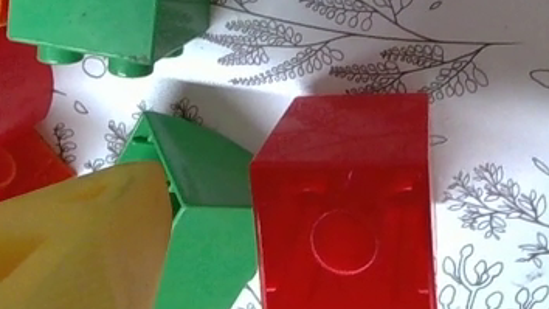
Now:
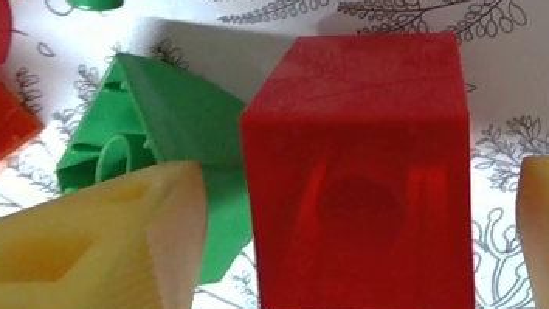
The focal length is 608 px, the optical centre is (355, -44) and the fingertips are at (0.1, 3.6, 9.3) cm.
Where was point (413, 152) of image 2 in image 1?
[390, 194]
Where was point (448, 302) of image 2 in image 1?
out of view
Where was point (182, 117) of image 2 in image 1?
[198, 166]
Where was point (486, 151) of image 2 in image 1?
[457, 194]
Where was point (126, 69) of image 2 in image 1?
[151, 125]
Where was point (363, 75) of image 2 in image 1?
[350, 128]
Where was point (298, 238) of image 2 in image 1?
[295, 268]
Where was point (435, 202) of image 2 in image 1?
[404, 236]
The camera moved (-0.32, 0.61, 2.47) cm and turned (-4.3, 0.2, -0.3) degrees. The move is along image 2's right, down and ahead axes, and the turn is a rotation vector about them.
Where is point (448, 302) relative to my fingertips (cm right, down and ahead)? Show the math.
Same point in image 1: out of view, so can't triangulate
Estimated depth ≈ 8.5 cm
Right of the camera = (x − centre x) × depth ÷ focal length = (448 − 355) × 8.5 ÷ 608 = 1.3 cm
Down from the camera = (y − centre y) × depth ÷ focal length = (302 − (-44)) × 8.5 ÷ 608 = 4.8 cm
Offset = (right, down, depth) − fingertips = (1.3, 4.8, 8.5) − (0.1, 3.6, 9.3) = (1.2, 1.2, -0.8) cm
Between the fingers? yes
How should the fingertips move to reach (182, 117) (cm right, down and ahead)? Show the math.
Same point in image 1: (198, 166)
Lens distortion: small
Without the rotation = (198, 166) rotated by (4.3, -0.2, 0.3) degrees = (198, 115)
Disparity in x = 198 − 182 = 16 px
Pixels from centre = 198 − 355 = -157 px
Depth = (focal length × move right − pixels from centre × move ahead) ÷ disparity = (608 × (-0.32) − (-157) × 2.47) ÷ 16 = (-194.56 − (-387.79)) ÷ 16 = 193.23 ÷ 16 = 12.1 cm
Right of the camera = (x − centre x) × depth ÷ focal length = (182 − 355) × 12.1 ÷ 608 = -3.4 cm
Down from the camera = (y − centre y) × depth ÷ focal length = (117 − (-44)) × 12.1 ÷ 608 = 3.2 cm
Offset = (right, down, depth) − fingertips = (-3.4, 3.2, 12.1) − (0.1, 3.6, 9.3) = (-3.5, -0.4, 2.8) cm
Between the fingers? no
